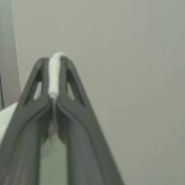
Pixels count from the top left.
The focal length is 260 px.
Depth reading at the surface at (144,37)?
A) 15.6 cm B) 41.2 cm C) 67.1 cm D) 25.3 cm
B
Find the depth of the surface at (169,15).
A) 59.1 cm B) 19.3 cm C) 28.0 cm D) 40.7 cm
D
If I drew a straight line from the surface at (143,182) to the surface at (169,15), how long would it be?
A) 41.9 cm B) 26.2 cm
B
